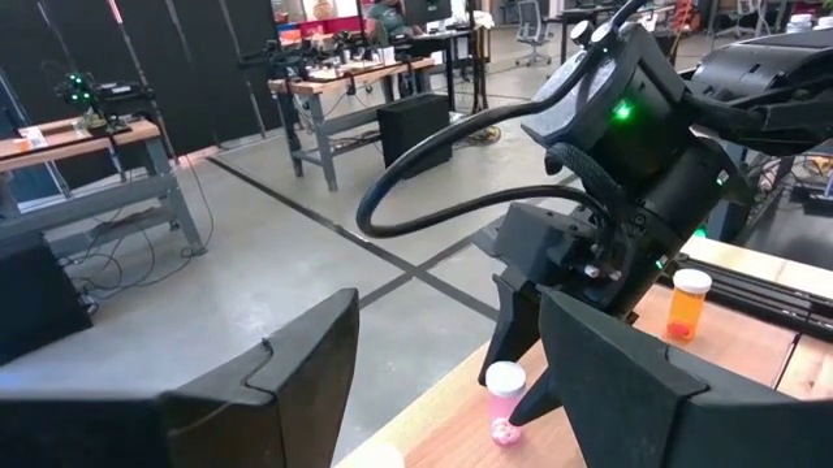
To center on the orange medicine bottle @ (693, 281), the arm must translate right.
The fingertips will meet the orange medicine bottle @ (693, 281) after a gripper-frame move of 21.9 centimetres right, 9.9 centimetres down and 22.1 centimetres forward.
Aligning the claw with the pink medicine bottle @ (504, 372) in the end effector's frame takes 4.7 centimetres right and 12.7 centimetres down.
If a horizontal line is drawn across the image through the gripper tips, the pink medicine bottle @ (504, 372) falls below it.
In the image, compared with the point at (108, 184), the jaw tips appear lower.
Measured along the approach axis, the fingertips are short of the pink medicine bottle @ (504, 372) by 13.9 centimetres.
